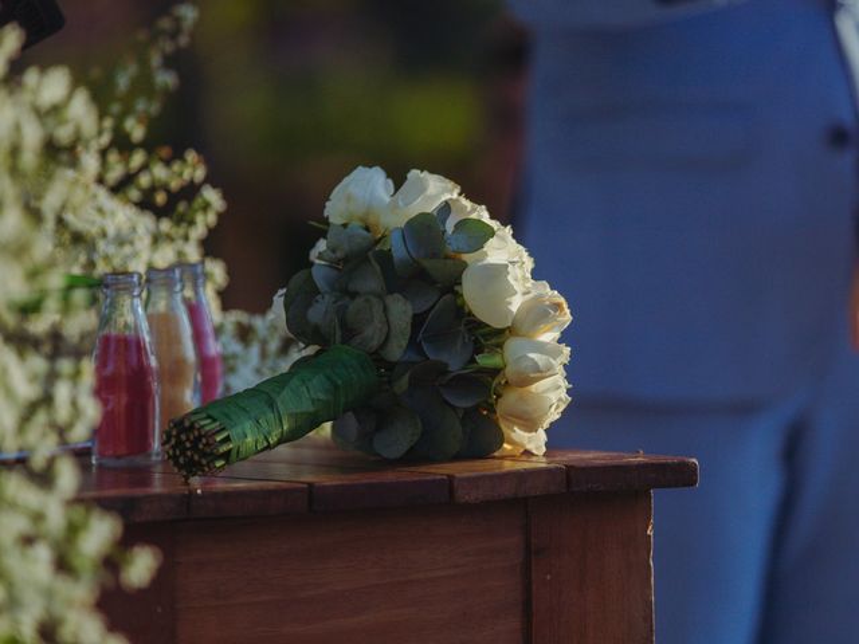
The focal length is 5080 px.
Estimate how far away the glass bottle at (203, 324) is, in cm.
359.0
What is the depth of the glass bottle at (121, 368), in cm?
340.0
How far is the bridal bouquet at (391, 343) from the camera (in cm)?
336.6
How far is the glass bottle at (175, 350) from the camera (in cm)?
349.1
